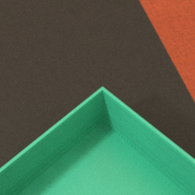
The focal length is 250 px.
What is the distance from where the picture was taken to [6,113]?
0.28 m

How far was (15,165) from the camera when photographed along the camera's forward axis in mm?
188

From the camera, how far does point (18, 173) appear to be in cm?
20.0

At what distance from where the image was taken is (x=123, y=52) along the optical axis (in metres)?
0.33

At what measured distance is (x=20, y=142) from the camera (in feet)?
0.85

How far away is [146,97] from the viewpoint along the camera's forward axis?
0.29 meters

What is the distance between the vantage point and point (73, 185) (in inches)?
8.95

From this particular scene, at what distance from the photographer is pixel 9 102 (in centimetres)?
28.9

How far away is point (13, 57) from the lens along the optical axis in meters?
0.33
